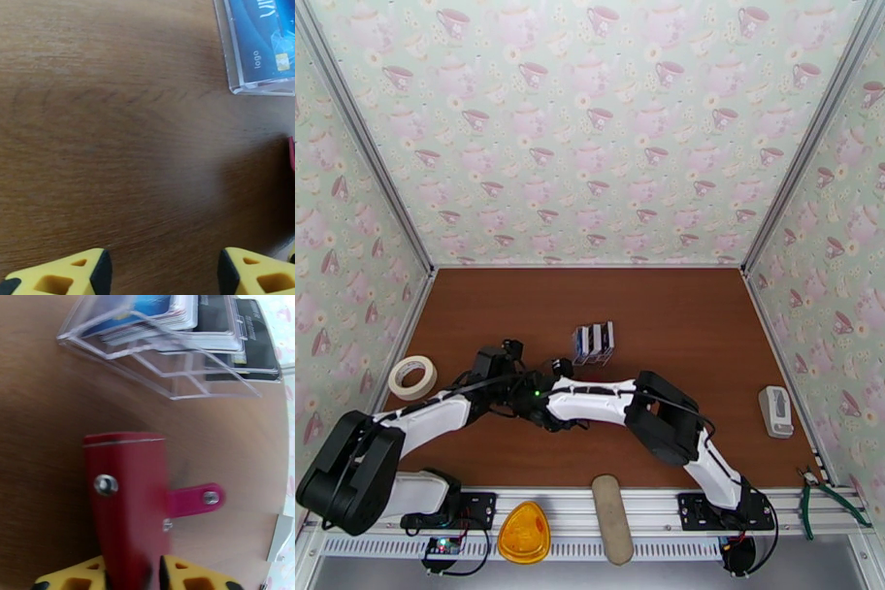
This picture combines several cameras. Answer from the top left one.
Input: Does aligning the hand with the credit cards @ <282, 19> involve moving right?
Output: Yes.
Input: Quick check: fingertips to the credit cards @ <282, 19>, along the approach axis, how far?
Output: 0.11 m.
